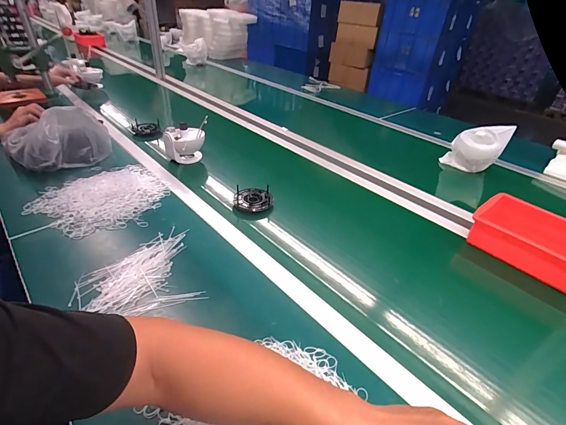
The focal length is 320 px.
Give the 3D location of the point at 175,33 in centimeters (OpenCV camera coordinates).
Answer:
(-81.3, -134.8, 239.9)

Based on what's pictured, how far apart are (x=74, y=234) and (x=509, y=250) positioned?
0.92 m

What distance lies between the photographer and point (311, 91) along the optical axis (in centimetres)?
176.6

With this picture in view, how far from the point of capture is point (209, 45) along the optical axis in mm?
2207

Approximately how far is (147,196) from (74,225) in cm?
16.4

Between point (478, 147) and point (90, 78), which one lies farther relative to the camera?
point (90, 78)

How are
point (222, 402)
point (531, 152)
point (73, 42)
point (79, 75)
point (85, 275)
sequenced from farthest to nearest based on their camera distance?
point (73, 42), point (79, 75), point (531, 152), point (85, 275), point (222, 402)

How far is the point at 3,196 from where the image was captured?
0.75 m

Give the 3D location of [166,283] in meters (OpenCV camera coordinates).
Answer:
(-0.214, 0.129, 0.581)

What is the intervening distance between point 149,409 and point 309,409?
0.787ft

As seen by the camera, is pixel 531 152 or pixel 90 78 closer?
pixel 531 152

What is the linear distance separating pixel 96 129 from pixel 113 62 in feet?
4.41

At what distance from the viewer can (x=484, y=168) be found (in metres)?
1.01

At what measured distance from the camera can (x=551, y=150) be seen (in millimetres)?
1095

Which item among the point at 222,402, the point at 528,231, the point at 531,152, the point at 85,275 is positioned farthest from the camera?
the point at 531,152

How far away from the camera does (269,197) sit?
794mm

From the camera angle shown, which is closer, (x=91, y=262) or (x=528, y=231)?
(x=91, y=262)

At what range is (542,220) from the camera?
2.388 ft

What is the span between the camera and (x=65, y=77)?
4.289ft

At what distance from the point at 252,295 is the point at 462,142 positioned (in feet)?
2.73

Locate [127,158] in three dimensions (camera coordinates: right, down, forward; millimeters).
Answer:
(-469, -163, 957)

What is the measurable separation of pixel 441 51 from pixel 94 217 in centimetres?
268.8

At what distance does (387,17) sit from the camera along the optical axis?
8.066 ft
